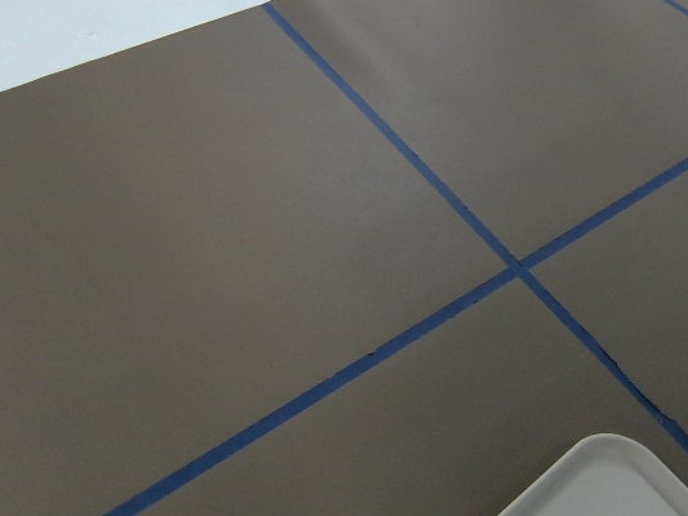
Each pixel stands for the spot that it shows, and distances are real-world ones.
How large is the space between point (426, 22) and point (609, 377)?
1.331 feet

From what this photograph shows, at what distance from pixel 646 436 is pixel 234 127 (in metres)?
0.399

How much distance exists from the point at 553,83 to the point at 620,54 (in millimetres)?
92

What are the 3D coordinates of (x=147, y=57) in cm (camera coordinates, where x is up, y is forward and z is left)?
(19.4, 57.9, 18.9)

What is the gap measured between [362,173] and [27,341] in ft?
0.909

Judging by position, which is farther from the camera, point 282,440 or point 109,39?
point 109,39

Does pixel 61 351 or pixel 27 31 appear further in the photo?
pixel 27 31

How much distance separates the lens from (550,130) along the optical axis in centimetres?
53.8

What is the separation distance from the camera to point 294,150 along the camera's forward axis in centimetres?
51.7

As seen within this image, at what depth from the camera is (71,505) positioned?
0.355 metres

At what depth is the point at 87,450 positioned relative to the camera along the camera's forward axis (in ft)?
1.221

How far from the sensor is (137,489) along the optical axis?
0.360 metres

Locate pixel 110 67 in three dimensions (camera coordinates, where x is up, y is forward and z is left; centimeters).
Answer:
(18.0, 56.9, 22.1)

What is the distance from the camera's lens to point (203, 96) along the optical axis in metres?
0.551

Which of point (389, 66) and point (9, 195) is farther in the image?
point (389, 66)

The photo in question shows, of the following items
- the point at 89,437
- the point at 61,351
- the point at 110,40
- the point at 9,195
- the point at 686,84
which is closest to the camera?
the point at 89,437

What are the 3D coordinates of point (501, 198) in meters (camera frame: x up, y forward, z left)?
(0.050, 0.491, -0.130)

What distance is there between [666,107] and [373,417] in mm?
414

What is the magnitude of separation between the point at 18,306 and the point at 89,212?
8.9 centimetres

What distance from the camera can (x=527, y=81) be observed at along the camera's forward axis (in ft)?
1.885

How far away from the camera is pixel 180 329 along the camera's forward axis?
1.374 ft

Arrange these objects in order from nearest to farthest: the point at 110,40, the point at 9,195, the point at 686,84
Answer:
the point at 9,195, the point at 686,84, the point at 110,40

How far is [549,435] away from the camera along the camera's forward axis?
1.253 feet
